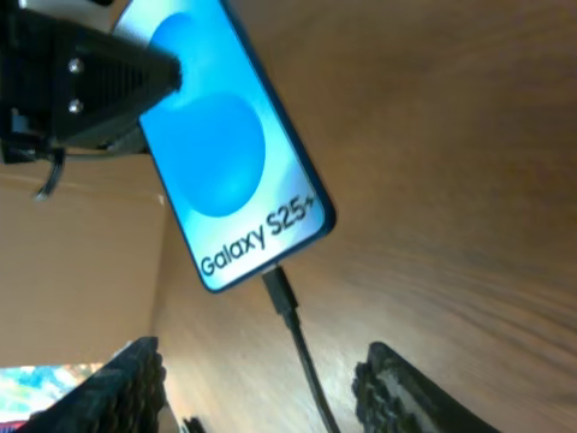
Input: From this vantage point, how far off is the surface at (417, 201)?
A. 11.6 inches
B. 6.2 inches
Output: A
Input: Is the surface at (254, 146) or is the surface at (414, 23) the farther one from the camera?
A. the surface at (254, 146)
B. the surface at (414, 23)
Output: B
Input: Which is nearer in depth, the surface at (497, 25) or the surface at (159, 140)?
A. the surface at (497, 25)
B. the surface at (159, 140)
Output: B
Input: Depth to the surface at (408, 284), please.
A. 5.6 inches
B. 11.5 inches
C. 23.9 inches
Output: B
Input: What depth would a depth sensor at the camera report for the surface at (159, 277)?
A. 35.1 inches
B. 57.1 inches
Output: A
